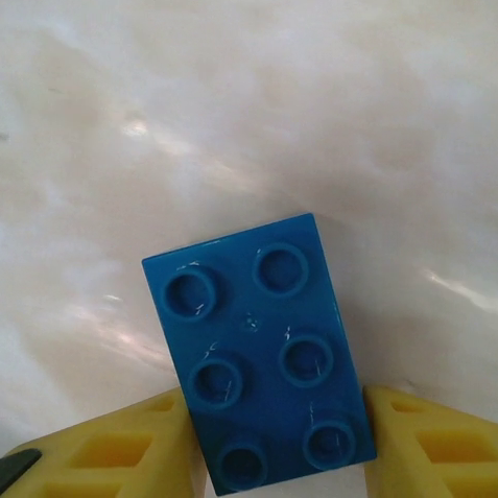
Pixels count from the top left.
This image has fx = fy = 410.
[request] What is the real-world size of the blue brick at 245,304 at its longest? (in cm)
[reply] around 4.8cm
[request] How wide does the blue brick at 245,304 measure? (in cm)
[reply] around 3.2cm
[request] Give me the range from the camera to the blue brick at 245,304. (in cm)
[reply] around 7.5cm
